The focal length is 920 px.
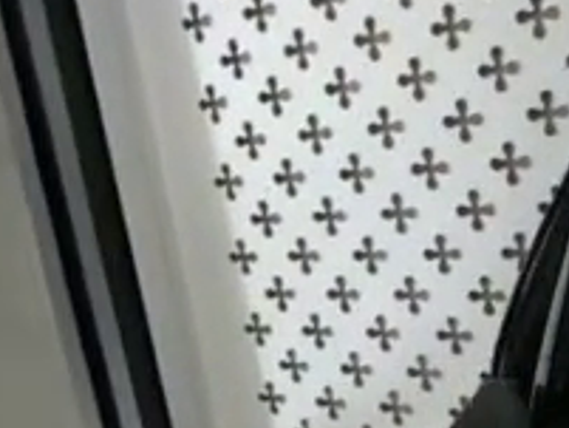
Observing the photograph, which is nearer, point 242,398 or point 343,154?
point 343,154

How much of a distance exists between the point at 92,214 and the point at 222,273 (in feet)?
0.096

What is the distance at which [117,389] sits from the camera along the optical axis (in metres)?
0.207

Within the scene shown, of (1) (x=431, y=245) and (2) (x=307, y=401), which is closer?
(1) (x=431, y=245)

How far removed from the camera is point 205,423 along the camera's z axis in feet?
0.698

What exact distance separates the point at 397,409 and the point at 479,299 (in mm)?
32

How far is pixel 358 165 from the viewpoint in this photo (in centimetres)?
17.5

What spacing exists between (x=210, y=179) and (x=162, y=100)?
19 millimetres

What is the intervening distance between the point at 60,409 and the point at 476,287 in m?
1.704

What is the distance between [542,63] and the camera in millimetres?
147

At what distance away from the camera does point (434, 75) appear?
0.162 metres

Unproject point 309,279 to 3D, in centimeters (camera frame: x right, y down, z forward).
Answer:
(0.6, 1.3, 18.8)

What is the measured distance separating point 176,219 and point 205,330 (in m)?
0.025

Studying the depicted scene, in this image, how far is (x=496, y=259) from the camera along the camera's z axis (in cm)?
16.1

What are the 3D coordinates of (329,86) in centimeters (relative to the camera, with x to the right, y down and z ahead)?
(0.9, -2.4, 17.5)

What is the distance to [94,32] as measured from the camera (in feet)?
0.652

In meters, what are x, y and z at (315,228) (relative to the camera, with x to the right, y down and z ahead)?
(0.007, 0.003, 0.184)

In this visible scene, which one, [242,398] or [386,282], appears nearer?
[386,282]

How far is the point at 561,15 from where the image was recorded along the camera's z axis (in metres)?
0.143

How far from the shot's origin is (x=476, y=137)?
15.8 cm

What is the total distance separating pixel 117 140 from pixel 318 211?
4.7 cm
